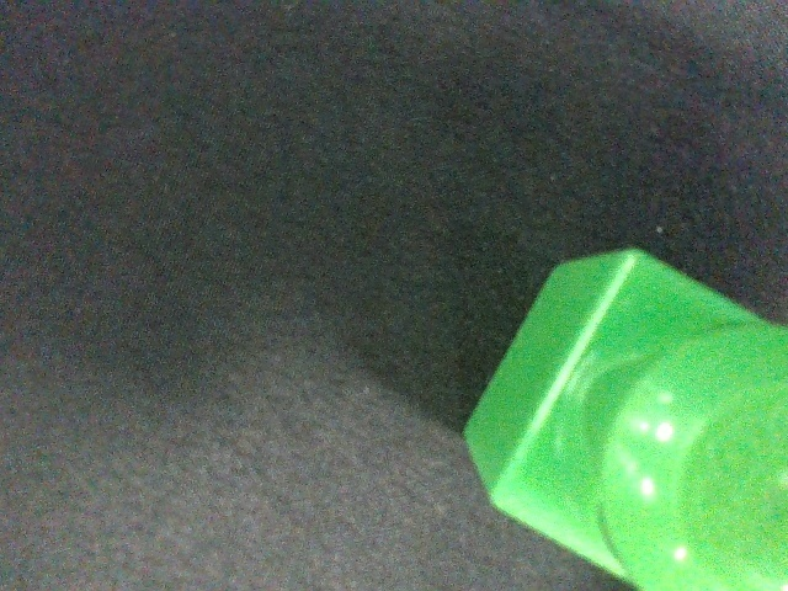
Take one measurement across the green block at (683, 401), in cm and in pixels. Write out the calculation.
Real span ≈ 3.0 cm
Edges: (597, 563), (735, 305)
Span in the image = sqrt((735 - 597)^2 + (563 - 305)^2) = 293 px
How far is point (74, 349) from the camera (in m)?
0.118
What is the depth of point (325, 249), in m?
0.117
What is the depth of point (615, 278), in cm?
7.9
